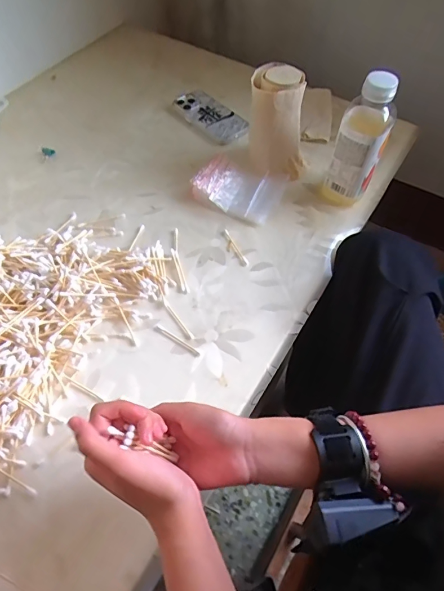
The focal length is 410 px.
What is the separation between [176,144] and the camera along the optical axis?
68.4 centimetres

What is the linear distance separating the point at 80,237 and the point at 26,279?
0.350 feet

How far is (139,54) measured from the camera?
2.602ft

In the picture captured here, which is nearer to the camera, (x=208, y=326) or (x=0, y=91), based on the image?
(x=208, y=326)

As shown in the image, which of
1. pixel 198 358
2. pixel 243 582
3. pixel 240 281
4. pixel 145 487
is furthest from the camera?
pixel 243 582

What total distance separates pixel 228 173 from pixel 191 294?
0.660 ft

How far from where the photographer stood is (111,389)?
0.465 metres

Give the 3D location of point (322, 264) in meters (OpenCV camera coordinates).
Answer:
(0.135, -0.042, 0.548)

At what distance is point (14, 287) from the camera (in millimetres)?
484

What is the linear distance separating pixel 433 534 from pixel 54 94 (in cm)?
85.9

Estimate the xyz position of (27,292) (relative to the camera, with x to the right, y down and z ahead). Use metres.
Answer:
(-0.233, -0.004, 0.488)

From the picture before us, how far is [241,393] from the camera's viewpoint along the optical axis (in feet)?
1.536

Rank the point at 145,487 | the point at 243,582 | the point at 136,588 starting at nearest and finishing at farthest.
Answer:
the point at 145,487, the point at 136,588, the point at 243,582

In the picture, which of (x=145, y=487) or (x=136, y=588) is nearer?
(x=145, y=487)

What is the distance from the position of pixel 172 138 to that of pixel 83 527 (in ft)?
1.901

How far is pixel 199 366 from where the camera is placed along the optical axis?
0.481m

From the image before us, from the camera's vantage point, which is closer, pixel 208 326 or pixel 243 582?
pixel 208 326

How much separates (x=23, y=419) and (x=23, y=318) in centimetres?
11.4

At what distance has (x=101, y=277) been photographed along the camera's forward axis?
529mm

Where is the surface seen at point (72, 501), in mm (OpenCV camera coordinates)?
(-149, 206, 404)

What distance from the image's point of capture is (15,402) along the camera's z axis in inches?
16.94

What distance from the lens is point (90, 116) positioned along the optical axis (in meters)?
0.732

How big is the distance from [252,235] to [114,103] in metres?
0.396
